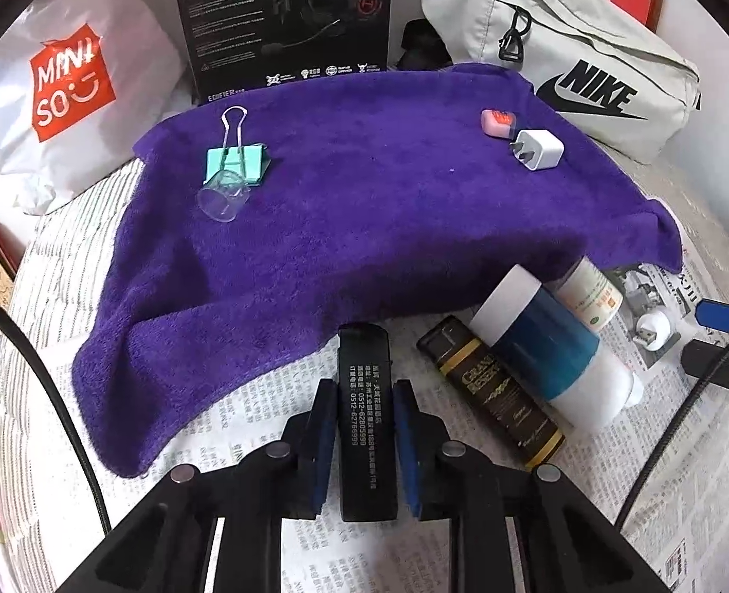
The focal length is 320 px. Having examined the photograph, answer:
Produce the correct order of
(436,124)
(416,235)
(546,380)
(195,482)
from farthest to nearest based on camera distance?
(436,124) > (416,235) > (546,380) > (195,482)

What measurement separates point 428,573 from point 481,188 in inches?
8.30

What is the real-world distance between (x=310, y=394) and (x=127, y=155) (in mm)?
290

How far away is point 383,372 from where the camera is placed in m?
0.12

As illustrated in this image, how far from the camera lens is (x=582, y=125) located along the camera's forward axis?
254 millimetres

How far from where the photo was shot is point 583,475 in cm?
10.0

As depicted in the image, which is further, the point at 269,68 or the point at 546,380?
the point at 269,68

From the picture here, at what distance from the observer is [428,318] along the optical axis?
14.3cm

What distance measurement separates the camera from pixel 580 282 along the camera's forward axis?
0.413 feet

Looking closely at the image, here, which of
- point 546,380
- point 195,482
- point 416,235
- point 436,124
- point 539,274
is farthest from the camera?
point 436,124

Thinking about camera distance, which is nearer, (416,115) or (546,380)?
(546,380)

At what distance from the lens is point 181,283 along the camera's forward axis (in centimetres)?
13.3

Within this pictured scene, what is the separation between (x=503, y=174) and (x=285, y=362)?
189 millimetres

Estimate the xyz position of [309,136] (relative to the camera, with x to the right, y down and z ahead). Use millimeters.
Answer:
(-42, -123, 218)

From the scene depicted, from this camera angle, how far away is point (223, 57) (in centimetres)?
22.4

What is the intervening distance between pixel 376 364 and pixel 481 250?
61mm

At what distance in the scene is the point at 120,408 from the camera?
0.09 m

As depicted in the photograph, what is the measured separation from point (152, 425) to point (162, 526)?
0.08 meters

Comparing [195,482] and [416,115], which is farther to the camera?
[416,115]

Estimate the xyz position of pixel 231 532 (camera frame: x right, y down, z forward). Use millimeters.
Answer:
(-27, 46, 45)

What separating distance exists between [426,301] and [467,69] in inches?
10.63

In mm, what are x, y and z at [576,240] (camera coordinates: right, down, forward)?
(104, -28, 128)

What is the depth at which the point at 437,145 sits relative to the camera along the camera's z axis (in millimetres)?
213
